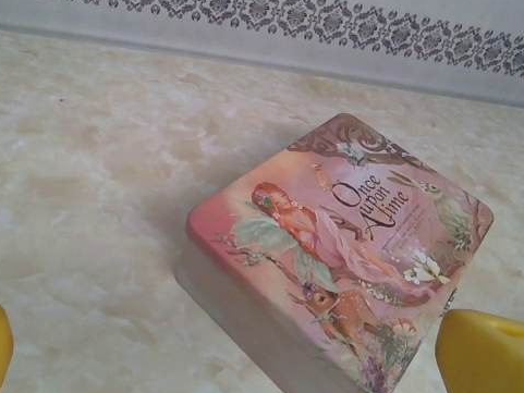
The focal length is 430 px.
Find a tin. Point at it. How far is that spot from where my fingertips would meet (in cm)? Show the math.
Where the fingertips would meet: at (224, 329), depth ≈ 9.4 cm
Tin: at (337, 257), depth ≈ 32.2 cm
Ahead = object depth - fingertip depth = 32.2 - 9.4 = 22.8 cm
Right of the fingertips ≈ 8.7 cm
Down from the fingertips ≈ 2.9 cm
Straight-line distance = √(ahead² + right² + down²) = √(22.8² + 8.7² + 2.9²) = 24.6 cm
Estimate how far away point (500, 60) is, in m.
0.734
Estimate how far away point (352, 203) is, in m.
0.367
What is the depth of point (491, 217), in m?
0.390
